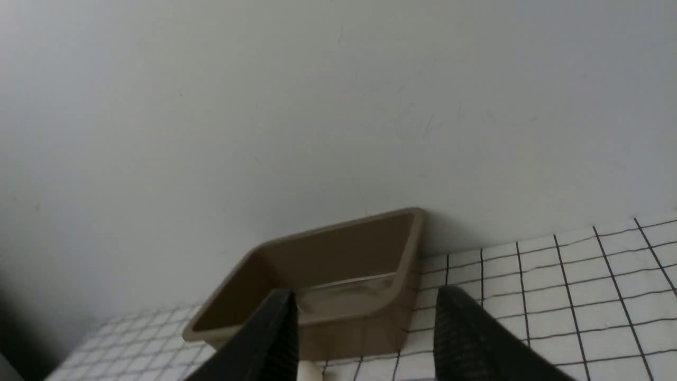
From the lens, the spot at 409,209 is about 0.704 m away.
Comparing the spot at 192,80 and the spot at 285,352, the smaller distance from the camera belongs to the spot at 285,352.
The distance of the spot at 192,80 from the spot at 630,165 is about 0.602 m.
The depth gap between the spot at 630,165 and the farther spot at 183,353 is 0.173 m.
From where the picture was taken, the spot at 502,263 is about 0.667 m away.
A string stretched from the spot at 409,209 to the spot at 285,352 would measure 0.611 m.
